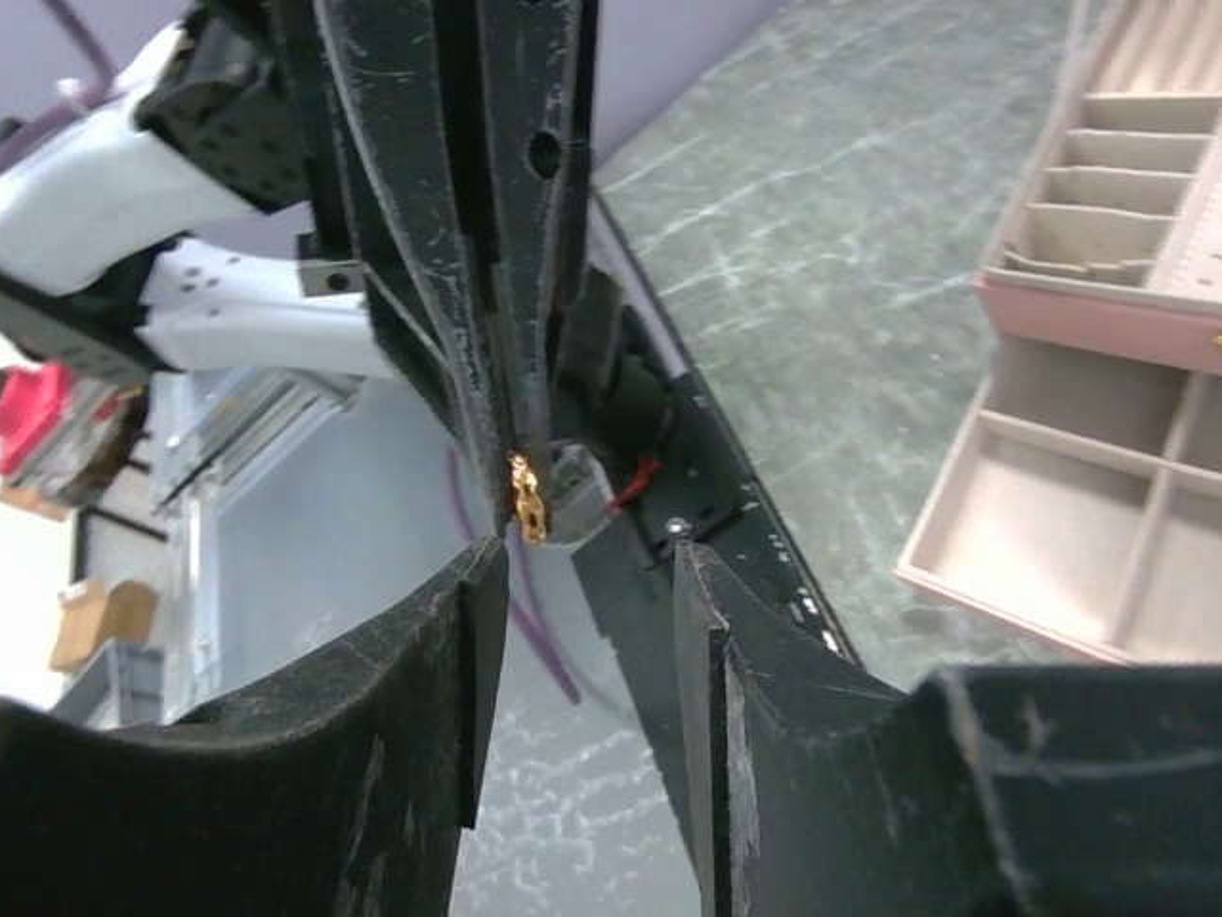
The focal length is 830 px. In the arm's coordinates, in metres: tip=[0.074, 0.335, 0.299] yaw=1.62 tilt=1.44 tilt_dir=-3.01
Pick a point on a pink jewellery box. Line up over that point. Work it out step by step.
Pink jewellery box: pixel (1171, 511)
Going straight down, the gripper lands at: (984, 781)
Offset right in the picture ≈ 0.099 m
Offset up in the picture ≈ 0.097 m
Picture right, in the arm's axes = (cos(yaw), sin(yaw)) = (cos(1.62), sin(1.62)) = (-0.049, 0.999)
Picture up, in the arm's axes = (-sin(yaw), cos(yaw)) = (-0.999, -0.049)
Move = offset right × picture right + offset up × picture up = 0.099 × (-0.049, 0.999) + 0.097 × (-0.999, -0.049) = (-0.102, 0.094) m
Goal = tip + move = (0.074, 0.335) + (-0.102, 0.094) = (-0.028, 0.429) m
Length of the move = √((-0.102)² + 0.094²) = 0.139 m
Lined up to begin with (within 0.02 m)? 0.139 ≥ 0.02, so no
